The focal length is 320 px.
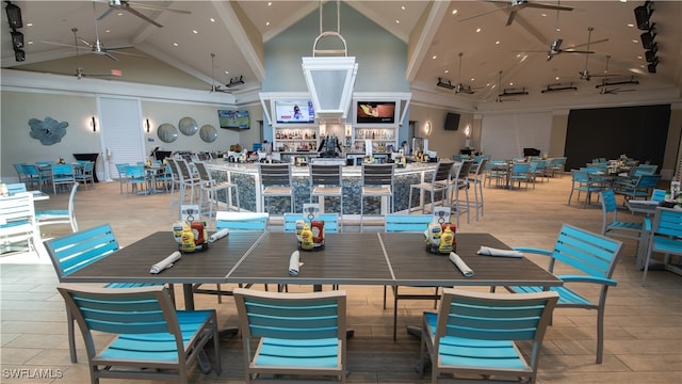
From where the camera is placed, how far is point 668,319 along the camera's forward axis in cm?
266

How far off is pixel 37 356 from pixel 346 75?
579 cm

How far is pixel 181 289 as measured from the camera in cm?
316

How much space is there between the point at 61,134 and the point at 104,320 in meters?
12.1

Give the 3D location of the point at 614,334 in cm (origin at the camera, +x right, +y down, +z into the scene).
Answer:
(209, 109, 244)

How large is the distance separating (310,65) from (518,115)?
42.2 ft

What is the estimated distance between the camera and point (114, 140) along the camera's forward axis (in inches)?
446

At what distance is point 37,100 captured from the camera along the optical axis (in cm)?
983

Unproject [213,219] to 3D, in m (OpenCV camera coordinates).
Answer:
(-2.31, 0.49, 5.81)

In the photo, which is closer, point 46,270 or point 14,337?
point 14,337

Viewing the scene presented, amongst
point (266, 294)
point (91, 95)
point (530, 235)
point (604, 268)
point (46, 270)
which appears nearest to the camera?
point (266, 294)

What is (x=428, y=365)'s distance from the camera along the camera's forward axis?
2016 mm

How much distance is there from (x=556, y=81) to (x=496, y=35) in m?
5.90

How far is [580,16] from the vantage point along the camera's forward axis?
26.0ft

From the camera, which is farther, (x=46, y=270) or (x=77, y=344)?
(x=46, y=270)

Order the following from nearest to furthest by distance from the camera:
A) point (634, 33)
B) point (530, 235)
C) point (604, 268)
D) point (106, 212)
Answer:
point (604, 268)
point (530, 235)
point (106, 212)
point (634, 33)

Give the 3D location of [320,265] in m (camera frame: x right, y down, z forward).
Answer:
(-0.12, 0.42, 1.83)

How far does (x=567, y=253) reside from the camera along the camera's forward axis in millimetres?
2340

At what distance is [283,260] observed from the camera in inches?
74.5

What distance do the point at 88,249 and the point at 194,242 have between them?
2.57 ft

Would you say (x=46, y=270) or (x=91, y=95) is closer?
(x=46, y=270)

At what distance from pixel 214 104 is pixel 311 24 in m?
5.36

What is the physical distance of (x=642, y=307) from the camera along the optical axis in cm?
285
